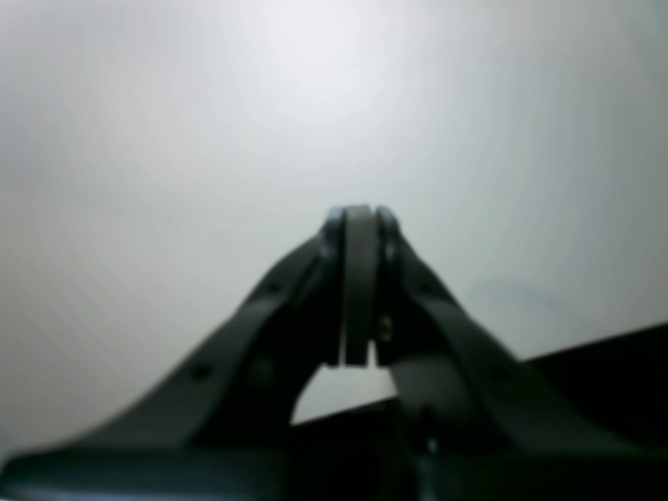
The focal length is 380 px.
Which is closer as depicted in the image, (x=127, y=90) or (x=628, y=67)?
(x=628, y=67)

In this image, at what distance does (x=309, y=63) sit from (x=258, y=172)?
0.181 ft

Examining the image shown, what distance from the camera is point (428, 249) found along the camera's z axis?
6.36 inches

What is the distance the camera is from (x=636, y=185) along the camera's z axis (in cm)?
14.1

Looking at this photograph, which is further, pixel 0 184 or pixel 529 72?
pixel 0 184

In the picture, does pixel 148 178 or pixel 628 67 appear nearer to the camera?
pixel 628 67

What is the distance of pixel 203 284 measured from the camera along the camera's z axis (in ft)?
0.618

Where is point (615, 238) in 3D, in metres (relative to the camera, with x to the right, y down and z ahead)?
(0.110, -0.005, 0.142)

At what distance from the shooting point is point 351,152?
16.9cm

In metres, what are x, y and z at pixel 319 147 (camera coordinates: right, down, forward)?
(-0.007, -0.047, 0.173)

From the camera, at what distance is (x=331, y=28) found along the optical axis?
0.173 m

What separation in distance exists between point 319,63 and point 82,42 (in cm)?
13.6

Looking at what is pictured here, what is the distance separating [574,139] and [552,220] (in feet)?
0.110

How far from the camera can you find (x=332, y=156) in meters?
0.172

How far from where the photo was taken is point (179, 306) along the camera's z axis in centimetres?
19.1

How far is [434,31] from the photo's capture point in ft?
0.529

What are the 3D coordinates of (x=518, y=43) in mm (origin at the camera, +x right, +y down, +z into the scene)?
(76, -85, 152)

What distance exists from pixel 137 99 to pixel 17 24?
0.098 m

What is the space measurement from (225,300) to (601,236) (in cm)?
16.5

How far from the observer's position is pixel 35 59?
0.716ft

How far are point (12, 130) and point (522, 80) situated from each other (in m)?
0.269
